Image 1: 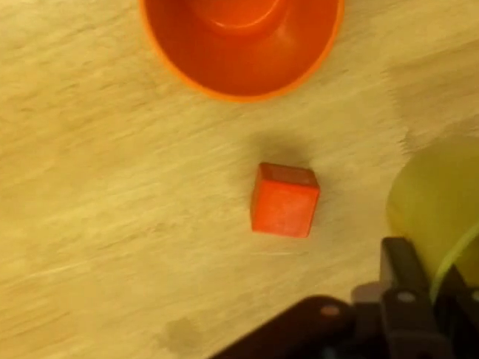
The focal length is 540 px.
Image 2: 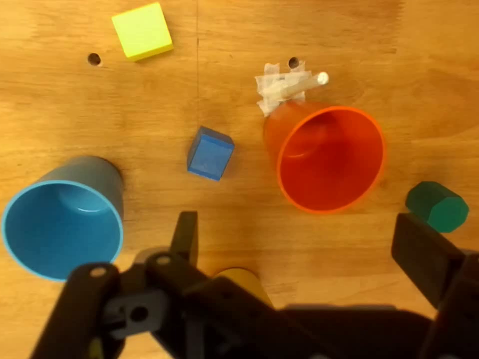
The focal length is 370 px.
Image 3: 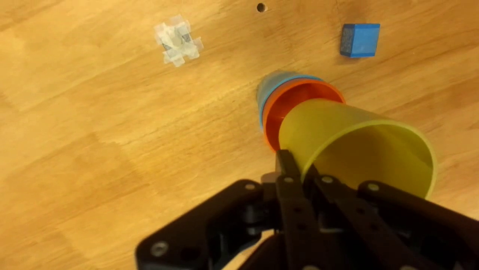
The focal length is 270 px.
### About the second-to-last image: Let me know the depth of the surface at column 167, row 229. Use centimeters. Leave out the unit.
34.5

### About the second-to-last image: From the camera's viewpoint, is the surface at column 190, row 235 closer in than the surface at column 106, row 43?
Yes

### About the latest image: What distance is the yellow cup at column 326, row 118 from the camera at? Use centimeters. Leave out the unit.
15.8

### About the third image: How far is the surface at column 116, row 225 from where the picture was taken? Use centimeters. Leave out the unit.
40.0

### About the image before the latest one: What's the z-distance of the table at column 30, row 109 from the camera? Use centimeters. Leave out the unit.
28.5

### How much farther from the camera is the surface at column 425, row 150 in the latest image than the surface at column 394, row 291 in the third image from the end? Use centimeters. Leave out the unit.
2.5

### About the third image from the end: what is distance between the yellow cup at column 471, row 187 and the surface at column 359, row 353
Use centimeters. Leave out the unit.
6.2

